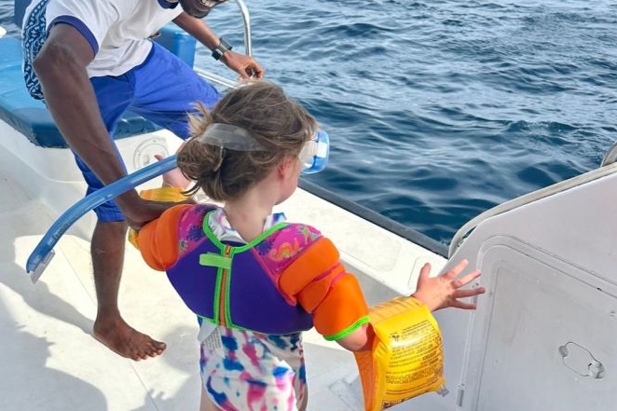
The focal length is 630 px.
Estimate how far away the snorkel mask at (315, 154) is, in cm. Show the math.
Opposite edges: (317, 129), (317, 172)
Actual span ≈ 11.2 cm
Span in pixels = 172 - 129 = 43 px
Depth = focal length × actual span / span in pixels = 630 × 11.2 / 43 = 164.1 cm
